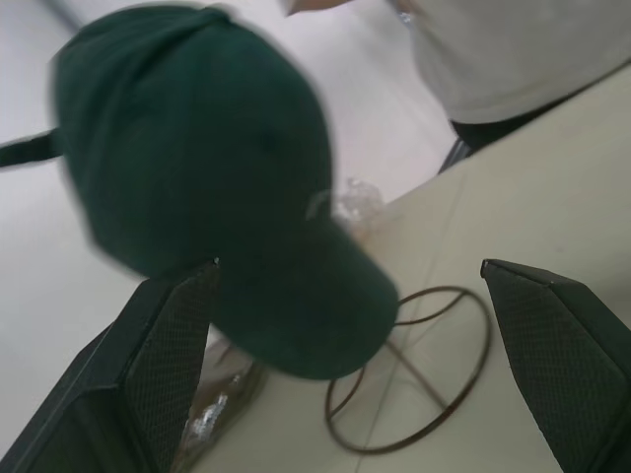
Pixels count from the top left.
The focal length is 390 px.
camera-to-spot at pixel 383,426 distance: 270 millimetres
range to the spot at pixel 438,429: 231 millimetres
depth reading for the spot at pixel 466,418: 220 millimetres
more distant of the spot at pixel 447,252 / the spot at pixel 376,408: the spot at pixel 447,252
sensor-to-spot at pixel 566,416 distance: 70 millimetres
depth of the spot at pixel 169,408: 69 millimetres
line length the spot at pixel 438,429 to the spot at pixel 466,418: 20 millimetres
